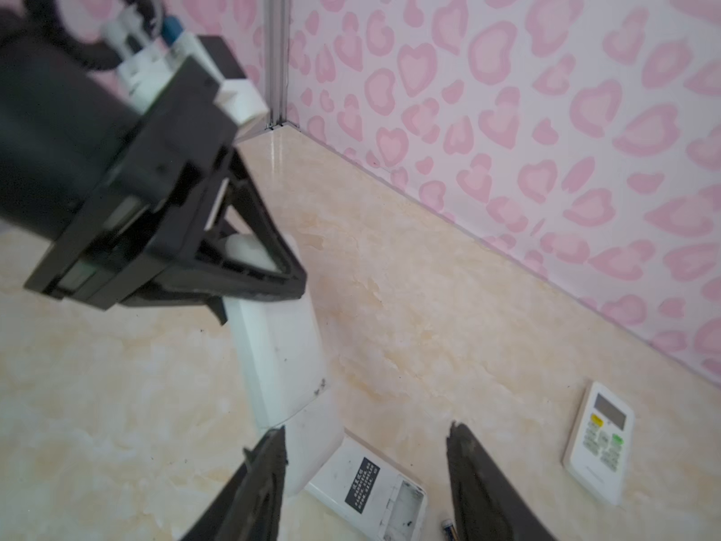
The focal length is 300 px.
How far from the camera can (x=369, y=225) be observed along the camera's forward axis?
51.9cm

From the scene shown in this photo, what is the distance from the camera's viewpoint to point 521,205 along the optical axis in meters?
0.52

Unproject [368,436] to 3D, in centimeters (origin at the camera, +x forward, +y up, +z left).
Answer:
(31.2, -16.0, -0.8)

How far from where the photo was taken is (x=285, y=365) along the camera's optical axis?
161 millimetres

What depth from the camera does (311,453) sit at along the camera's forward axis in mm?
166

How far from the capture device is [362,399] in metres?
0.33

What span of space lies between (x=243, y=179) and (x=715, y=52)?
0.52 meters

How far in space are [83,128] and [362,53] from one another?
1.857 feet

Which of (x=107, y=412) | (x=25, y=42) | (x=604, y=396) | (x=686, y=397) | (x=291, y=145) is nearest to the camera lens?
(x=25, y=42)

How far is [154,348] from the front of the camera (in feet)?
1.05

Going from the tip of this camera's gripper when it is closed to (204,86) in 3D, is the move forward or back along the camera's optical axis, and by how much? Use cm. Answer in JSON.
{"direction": "forward", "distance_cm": 1.8}

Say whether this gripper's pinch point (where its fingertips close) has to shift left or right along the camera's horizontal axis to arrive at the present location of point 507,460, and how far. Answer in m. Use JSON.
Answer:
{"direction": "right", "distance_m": 0.159}

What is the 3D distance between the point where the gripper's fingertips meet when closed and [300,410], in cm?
8.0

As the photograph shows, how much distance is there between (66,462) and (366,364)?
0.902 feet

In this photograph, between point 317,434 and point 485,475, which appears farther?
point 317,434

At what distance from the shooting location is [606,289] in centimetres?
51.0

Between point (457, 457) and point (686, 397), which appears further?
point (686, 397)

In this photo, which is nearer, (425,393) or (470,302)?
(425,393)

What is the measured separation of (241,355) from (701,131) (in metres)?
0.56

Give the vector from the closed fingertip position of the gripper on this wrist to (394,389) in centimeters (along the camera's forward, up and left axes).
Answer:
(25.5, -7.8, -3.9)

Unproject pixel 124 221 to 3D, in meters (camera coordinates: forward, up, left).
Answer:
(0.098, 0.015, 0.076)

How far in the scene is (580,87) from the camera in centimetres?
40.8

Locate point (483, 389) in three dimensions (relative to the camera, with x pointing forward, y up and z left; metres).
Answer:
(0.372, -0.138, -0.152)

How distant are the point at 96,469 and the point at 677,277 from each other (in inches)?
28.91

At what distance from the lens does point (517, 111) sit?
1.513 ft

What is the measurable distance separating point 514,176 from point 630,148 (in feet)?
0.48

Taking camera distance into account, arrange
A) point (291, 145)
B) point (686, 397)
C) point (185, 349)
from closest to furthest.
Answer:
point (185, 349) → point (686, 397) → point (291, 145)
